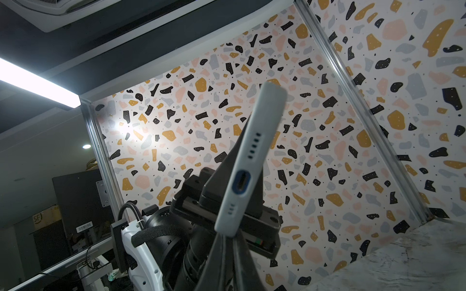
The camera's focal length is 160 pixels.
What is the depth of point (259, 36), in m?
0.747
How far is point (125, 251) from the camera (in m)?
0.325
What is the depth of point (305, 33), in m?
0.721
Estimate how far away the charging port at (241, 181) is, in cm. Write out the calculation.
Real span ≈ 1.0 cm
Endpoints: (237, 193), (245, 170)
Apparent span = √((245 − 237)² + (193 − 170)²) = 24 px
Depth = focal length × real span ÷ apparent span = 160 × 1.0 ÷ 24 = 6.7 cm
